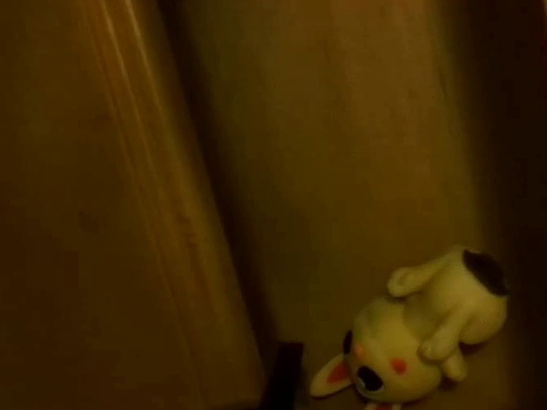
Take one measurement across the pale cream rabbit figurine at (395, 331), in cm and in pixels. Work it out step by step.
Real size ≈ 5.8 cm
Edge pixels: (366, 305), (449, 379)
Size in the image = √((449 − 366)² + (379 − 305)²) = 111 px
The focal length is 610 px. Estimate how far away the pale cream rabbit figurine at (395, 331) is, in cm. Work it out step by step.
Depth = focal length × real size / size in the image = 610 × 5.8 / 111 = 31.9 cm
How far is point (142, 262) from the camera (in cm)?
21.3
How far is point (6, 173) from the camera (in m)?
0.227
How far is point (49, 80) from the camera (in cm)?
21.0
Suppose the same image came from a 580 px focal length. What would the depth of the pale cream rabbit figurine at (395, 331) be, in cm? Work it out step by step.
Depth = focal length × real size / size in the image = 580 × 5.8 / 111 = 30.3 cm
